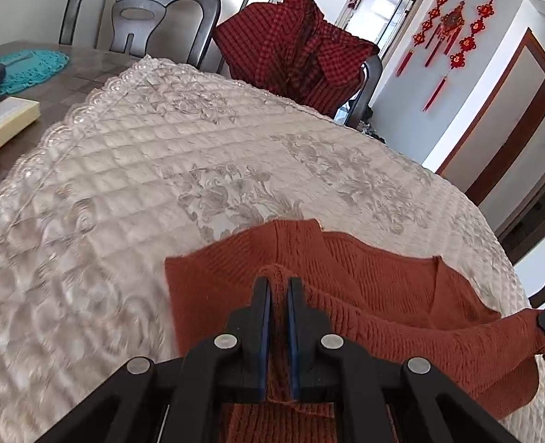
The actual distance between point (499, 84) and point (411, 28) is close to 1338mm.
The vector from point (184, 44) to point (158, 394) has a length of 948mm.
Between point (513, 206) and point (499, 84), the more distant from the lens is point (513, 206).
The camera's distance to point (305, 233) comes out to 236mm.
The distance from the camera to point (411, 28) is 2288mm.
The range from the camera to point (283, 344) is 108mm.
In this image, the depth of point (158, 394) is roughly 62mm.
